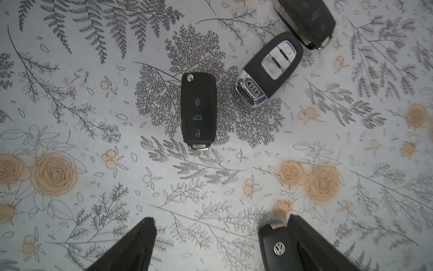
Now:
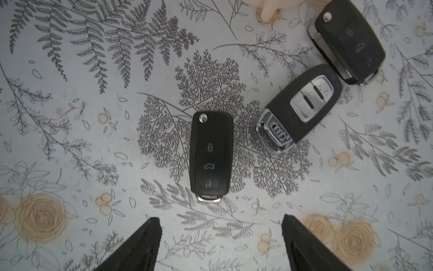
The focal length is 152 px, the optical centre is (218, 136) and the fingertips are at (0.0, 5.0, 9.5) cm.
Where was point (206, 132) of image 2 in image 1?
[194, 89]
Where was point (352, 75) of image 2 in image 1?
[311, 40]
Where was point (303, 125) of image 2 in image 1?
[273, 81]
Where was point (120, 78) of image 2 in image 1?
[118, 49]
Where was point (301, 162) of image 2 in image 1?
[275, 116]
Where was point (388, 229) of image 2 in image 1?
[350, 170]
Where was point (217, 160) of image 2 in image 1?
[204, 112]
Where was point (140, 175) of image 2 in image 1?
[139, 133]
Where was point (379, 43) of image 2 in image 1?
[330, 12]
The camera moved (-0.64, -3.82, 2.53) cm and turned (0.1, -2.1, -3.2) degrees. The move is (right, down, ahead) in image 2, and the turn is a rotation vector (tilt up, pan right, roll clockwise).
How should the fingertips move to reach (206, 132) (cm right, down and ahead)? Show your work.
Match in image 1: (194, 89)
Lens distortion: small, but non-square pixels can throw off triangulation
Depth by eye ≈ 11.6 cm
Right of the camera = (x - centre x) * depth / focal length = (206 - 218) * 11.6 / 152 = -0.9 cm
Down from the camera = (y - centre y) * depth / focal length = (132 - 136) * 11.6 / 152 = -0.3 cm
From the fingertips = (right, down, depth) - fingertips = (-0.9, -0.3, 11.6) - (0.0, 5.0, 9.5) = (-0.9, -5.3, 2.1) cm
Between the fingers? no
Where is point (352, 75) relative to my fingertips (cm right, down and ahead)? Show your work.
Match in image 1: (311, 40)
Lens distortion: small, but non-square pixels can throw off triangulation
Depth by eye ≈ 12.7 cm
Right of the camera ≈ 11.2 cm
Down from the camera ≈ -4.8 cm
From the fingertips = (right, down, depth) - fingertips = (11.2, -4.8, 12.7) - (0.0, 5.0, 9.5) = (11.2, -9.8, 3.2) cm
Between the fingers? no
